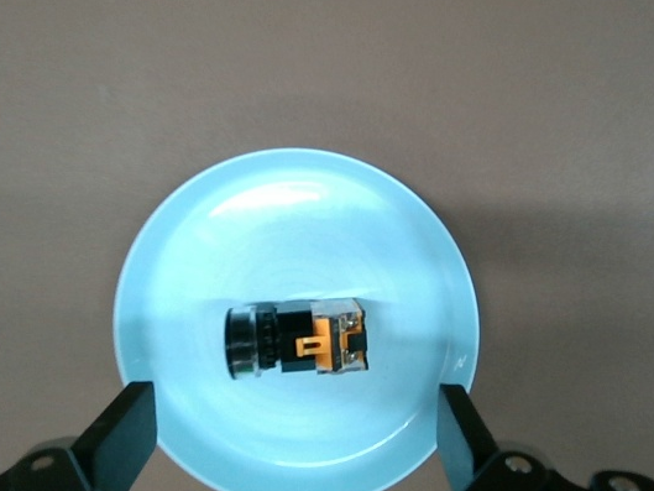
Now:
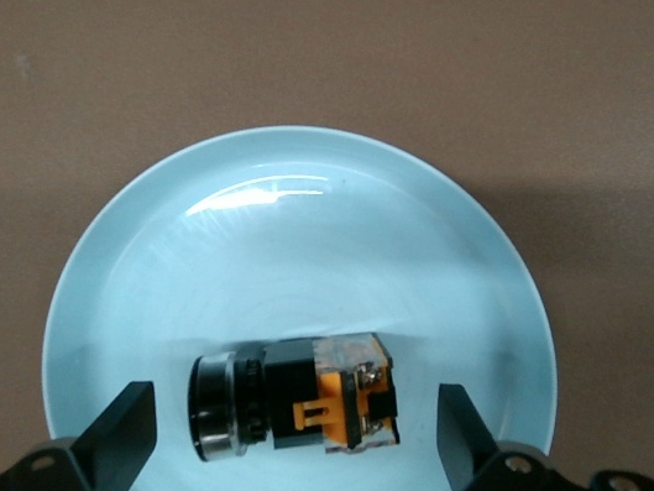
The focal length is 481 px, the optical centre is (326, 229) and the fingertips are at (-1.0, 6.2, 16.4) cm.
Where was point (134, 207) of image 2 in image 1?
[185, 202]
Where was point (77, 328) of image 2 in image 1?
[139, 289]
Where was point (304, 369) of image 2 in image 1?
[304, 316]
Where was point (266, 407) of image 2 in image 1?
[277, 342]
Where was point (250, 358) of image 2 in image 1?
[265, 311]
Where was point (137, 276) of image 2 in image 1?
[183, 252]
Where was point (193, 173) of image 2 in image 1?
[228, 179]
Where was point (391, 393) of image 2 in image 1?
[363, 335]
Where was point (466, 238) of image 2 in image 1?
[423, 234]
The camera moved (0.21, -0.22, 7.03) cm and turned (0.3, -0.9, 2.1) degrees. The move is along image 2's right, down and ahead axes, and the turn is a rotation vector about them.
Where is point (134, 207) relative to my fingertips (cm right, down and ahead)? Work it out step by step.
Same point in image 1: (185, 202)
Lens distortion: small
With the camera's turn undone = (185, 202) rotated by (-0.3, 0.9, -2.1) degrees = (192, 210)
Parallax in x = 192 − 134 = 58 px
Pixels from centre = 192 − 326 = -134 px
Depth = (focal length × move right − pixels from centre × move ahead) / parallax = (481 × 0.21 − (-134) × 7.03) / 58 = (101.01 − (-942.02)) / 58 = 1043.03 / 58 = 18.0 cm
Right of the camera = (x − centre x) × depth / focal length = (134 − 326) × 18.0 / 481 = -7.2 cm
Down from the camera = (y − centre y) × depth / focal length = (207 − 229) × 18.0 / 481 = -0.8 cm
Offset = (right, down, depth) − fingertips = (-7.2, -0.8, 18.0) − (-1.0, 6.2, 16.4) = (-6.2, -7.0, 1.6) cm
Between the fingers? no
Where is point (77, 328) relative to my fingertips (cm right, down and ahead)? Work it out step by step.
Same point in image 1: (139, 289)
Lens distortion: small
With the camera's turn undone = (139, 289) rotated by (-0.3, 0.9, -2.1) degrees = (150, 298)
Parallax in x = 150 − 77 = 73 px
Pixels from centre = 150 − 326 = -176 px
Depth = (focal length × move right − pixels from centre × move ahead) / parallax = (481 × 0.21 − (-176) × 7.03) / 73 = (101.01 − (-1237.28)) / 73 = 1338.29 / 73 = 18.3 cm
Right of the camera = (x − centre x) × depth / focal length = (77 − 326) × 18.3 / 481 = -9.5 cm
Down from the camera = (y − centre y) × depth / focal length = (328 − 229) × 18.3 / 481 = 3.8 cm
Offset = (right, down, depth) − fingertips = (-9.5, 3.8, 18.3) − (-1.0, 6.2, 16.4) = (-8.5, -2.4, 1.9) cm
Between the fingers? no
